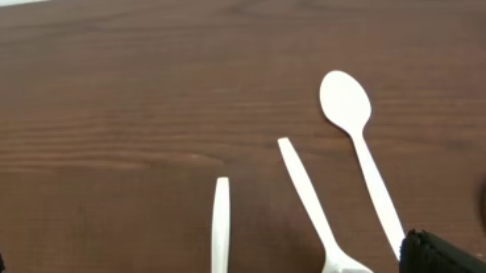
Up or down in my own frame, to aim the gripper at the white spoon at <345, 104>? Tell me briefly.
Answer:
Go down.
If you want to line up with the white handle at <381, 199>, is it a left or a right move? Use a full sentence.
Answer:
To line up with the white handle at <381, 199>, the gripper must shift right.
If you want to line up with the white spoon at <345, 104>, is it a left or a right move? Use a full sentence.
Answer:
To line up with the white spoon at <345, 104>, the gripper must shift right.
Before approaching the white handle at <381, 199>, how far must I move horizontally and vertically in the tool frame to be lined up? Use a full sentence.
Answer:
It's 12.2 cm to the right and 10.7 cm down in the gripper's frame.
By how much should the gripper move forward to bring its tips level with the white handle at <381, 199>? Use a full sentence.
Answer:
Moving straight along its axis, the tool tip reaches the level of the white handle at <381, 199> after 15.2 cm.
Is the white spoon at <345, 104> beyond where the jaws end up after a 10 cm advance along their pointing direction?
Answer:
yes
